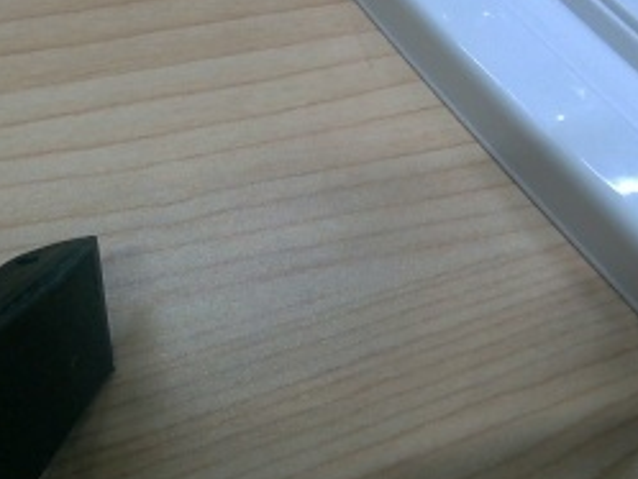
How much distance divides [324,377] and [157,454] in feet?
0.101

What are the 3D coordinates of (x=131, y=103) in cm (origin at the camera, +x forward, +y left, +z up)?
(12.3, 4.1, 3.0)

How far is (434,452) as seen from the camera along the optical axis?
9.3 centimetres

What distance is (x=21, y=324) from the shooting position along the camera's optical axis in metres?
0.066

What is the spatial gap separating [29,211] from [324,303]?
62mm

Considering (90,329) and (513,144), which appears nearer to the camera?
(90,329)

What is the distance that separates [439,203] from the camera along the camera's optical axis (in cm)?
11.2

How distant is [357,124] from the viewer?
4.72 inches

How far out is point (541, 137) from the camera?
11.1cm

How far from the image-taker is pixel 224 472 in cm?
9.2

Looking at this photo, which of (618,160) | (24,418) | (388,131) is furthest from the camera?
(388,131)

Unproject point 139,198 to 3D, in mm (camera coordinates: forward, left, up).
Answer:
(113, 36, 8)

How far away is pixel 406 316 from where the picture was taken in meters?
0.102

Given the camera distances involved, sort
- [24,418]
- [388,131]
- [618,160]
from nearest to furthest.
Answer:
[24,418]
[618,160]
[388,131]

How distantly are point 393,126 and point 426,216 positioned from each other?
2.2 centimetres

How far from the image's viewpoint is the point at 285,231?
0.360 feet

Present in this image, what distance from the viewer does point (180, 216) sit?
111 mm

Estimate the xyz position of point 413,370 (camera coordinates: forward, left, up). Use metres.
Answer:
(0.099, -0.017, -0.023)

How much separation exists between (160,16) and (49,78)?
29mm

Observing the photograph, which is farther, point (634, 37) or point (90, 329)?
point (634, 37)

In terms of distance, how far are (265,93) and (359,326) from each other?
0.185ft

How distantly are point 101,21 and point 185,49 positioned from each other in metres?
0.023

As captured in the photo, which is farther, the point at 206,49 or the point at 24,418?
the point at 206,49
